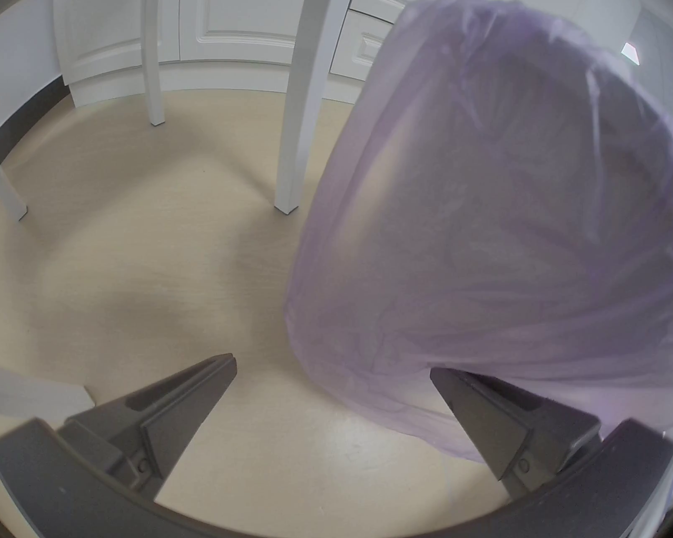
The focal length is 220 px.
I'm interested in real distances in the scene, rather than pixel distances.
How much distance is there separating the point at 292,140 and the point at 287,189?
6.8 centimetres

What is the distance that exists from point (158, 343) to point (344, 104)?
0.72 metres

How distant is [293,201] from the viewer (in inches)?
10.69

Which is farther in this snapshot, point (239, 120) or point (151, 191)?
point (239, 120)

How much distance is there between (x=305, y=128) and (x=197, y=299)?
203 mm

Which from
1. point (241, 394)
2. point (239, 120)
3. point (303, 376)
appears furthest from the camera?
point (239, 120)

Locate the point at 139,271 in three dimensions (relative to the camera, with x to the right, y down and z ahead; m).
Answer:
(-0.219, 0.006, 0.187)

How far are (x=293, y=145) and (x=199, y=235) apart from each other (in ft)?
0.50

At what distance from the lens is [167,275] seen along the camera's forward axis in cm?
19.7

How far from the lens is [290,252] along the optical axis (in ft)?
0.84

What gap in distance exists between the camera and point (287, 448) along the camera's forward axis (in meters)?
0.16

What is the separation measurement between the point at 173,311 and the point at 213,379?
6.23 inches

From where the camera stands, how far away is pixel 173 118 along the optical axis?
0.33 metres

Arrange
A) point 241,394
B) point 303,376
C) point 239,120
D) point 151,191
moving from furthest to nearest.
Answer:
point 239,120
point 151,191
point 303,376
point 241,394

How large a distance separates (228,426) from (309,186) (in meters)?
0.33

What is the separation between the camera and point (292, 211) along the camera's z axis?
0.29 meters

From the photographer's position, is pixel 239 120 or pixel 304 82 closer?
pixel 304 82

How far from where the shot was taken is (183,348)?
173 millimetres

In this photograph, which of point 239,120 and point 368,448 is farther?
point 239,120

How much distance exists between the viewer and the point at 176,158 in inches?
10.90

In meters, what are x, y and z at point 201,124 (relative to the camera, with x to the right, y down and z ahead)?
(-0.275, -0.293, 0.337)

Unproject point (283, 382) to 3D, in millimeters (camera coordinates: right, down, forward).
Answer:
(-49, 107, 188)

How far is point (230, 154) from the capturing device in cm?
31.3
